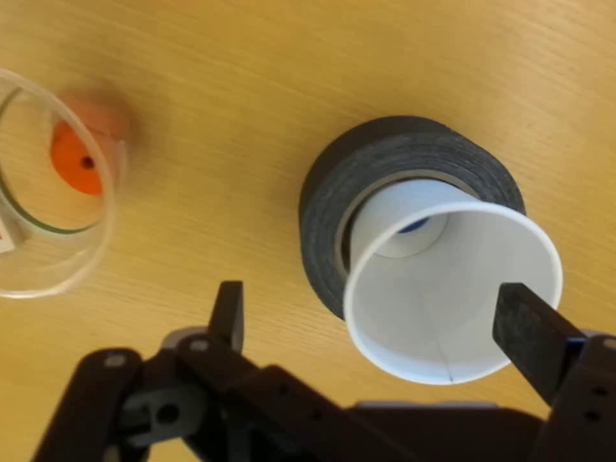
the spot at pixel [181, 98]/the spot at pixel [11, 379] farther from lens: the spot at pixel [11, 379]
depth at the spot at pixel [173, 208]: 30 cm
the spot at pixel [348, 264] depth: 26 cm
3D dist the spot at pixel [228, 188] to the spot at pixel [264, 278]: 7 cm
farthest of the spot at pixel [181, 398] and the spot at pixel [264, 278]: the spot at pixel [264, 278]
